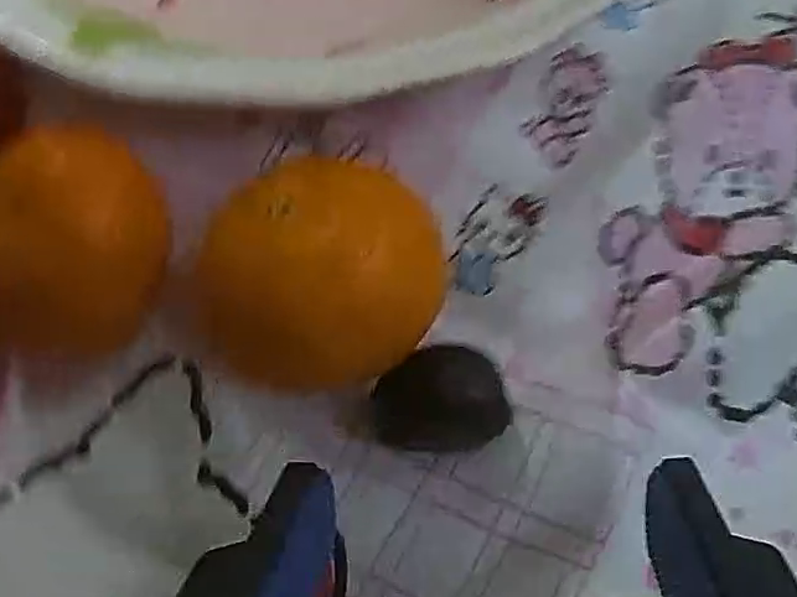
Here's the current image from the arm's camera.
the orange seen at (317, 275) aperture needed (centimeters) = 4.4
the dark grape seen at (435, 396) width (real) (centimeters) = 2.5
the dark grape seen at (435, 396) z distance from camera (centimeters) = 13.0
